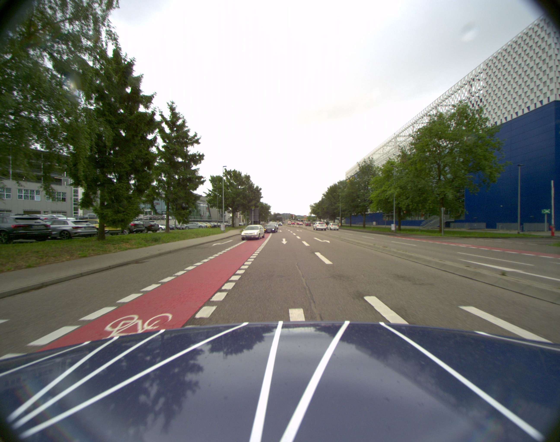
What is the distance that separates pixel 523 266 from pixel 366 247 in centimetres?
585

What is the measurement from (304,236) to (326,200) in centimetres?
5429

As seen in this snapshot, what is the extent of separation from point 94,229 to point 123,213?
5.36 metres

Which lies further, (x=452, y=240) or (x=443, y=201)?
(x=443, y=201)

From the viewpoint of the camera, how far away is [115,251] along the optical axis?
10837 mm

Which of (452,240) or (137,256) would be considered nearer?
(137,256)

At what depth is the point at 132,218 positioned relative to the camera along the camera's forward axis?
40.7 ft

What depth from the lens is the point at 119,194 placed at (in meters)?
10.9

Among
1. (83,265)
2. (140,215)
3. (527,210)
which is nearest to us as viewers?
(83,265)

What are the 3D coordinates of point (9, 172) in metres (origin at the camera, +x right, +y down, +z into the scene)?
(-9.11, -1.71, 6.60)

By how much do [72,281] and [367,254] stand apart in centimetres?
1111

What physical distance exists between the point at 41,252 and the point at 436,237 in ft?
97.2

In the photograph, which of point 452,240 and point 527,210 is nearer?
point 452,240

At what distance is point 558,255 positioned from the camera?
10.5 metres

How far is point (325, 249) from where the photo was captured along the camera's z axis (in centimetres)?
1174

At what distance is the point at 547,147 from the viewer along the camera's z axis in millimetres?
26052

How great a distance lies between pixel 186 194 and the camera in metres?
19.6

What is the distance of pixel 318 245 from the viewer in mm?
13679

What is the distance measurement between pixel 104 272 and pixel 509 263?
51.8ft

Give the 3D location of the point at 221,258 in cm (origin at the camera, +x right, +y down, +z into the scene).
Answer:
(-293, 172, 972)

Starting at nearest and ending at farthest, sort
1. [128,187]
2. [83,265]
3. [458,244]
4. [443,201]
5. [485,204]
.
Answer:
[83,265]
[128,187]
[458,244]
[443,201]
[485,204]

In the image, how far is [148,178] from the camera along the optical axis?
40.8 feet

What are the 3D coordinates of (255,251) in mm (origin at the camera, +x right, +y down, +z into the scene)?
(-1494, 1683, 11683)
